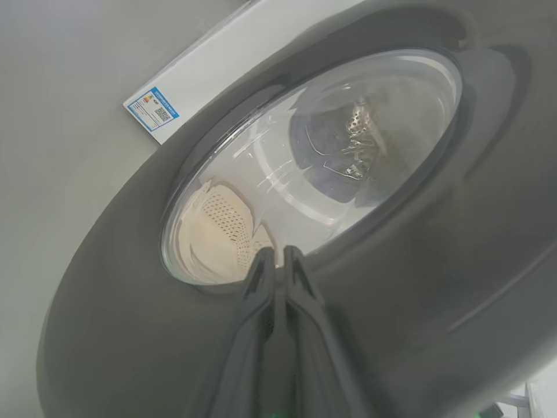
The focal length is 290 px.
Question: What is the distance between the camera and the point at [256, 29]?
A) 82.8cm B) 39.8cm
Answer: B) 39.8cm

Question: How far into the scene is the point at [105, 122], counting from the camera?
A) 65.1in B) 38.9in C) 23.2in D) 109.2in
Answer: C) 23.2in

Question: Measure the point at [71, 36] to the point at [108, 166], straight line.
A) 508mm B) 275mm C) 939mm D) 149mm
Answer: B) 275mm

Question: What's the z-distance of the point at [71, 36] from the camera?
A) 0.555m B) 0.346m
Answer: A) 0.555m

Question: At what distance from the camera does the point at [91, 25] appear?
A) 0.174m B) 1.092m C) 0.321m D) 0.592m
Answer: D) 0.592m

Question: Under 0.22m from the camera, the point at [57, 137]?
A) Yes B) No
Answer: B) No

